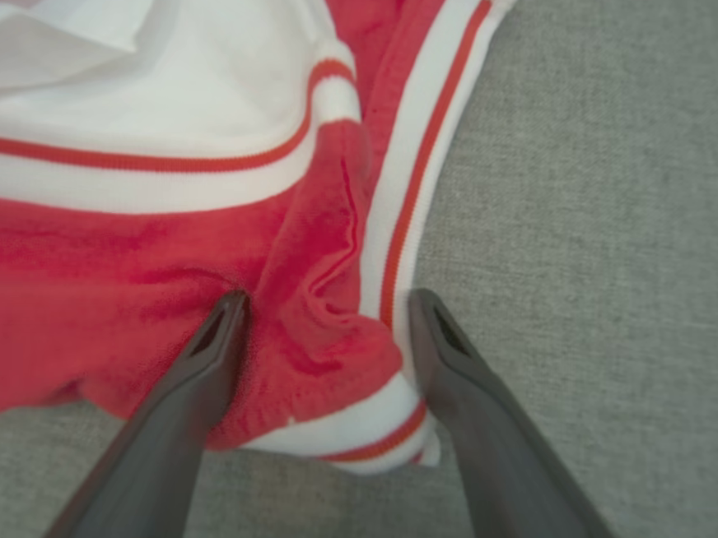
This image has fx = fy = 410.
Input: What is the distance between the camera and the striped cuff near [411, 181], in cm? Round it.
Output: Approx. 10cm
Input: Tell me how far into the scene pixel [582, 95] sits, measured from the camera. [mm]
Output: Approx. 120mm
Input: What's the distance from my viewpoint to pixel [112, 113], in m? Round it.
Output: Approx. 0.10m
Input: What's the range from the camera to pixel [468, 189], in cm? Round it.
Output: Approx. 11cm
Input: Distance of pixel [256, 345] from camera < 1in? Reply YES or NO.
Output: NO
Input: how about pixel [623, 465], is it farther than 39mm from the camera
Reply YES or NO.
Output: YES
